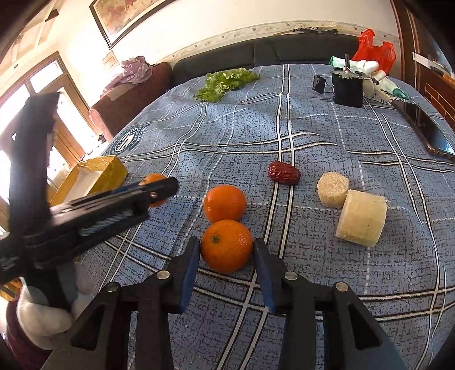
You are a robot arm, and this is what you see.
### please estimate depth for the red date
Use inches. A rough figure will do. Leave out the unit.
6

